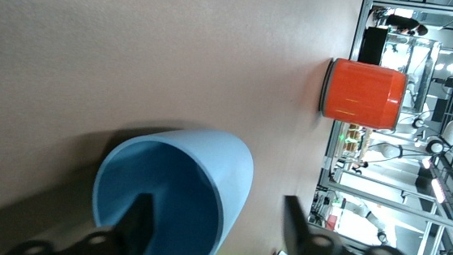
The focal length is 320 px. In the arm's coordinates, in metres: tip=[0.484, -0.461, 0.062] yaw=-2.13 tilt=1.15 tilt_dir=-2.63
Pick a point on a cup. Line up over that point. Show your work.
Cup: pixel (211, 170)
Spot straight below the gripper: (218, 219)
Gap right in the picture ≈ 0.005 m (measured in the arm's xy plane; from this camera angle, the point appears left of the landing spot)
Gap up in the picture ≈ 0.028 m
Picture right, in the arm's axes = (cos(yaw), sin(yaw)) = (cos(-2.13), sin(-2.13)) = (-0.531, -0.848)
Picture up, in the arm's axes = (-sin(yaw), cos(yaw)) = (0.848, -0.531)
Move = gap right × picture right + gap up × picture up = 0.005 × (-0.531, -0.848) + 0.028 × (0.848, -0.531) = (0.021, -0.019) m
Target = tip + move = (0.484, -0.461) + (0.021, -0.019) = (0.505, -0.480) m
Length of the move = √(0.021² + (-0.019)²) = 0.028 m
Lined up already (within 0.02 m)? 0.028 ≥ 0.02, so no
